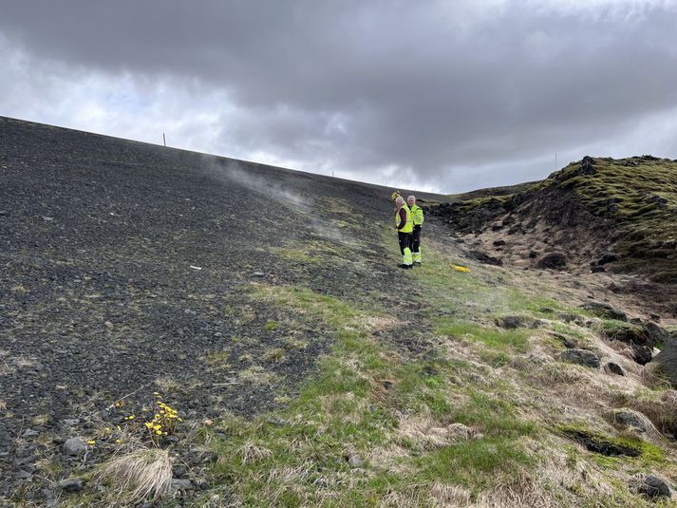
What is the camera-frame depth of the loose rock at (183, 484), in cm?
517.2
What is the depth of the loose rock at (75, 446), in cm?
546.1
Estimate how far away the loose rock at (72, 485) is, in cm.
486.3
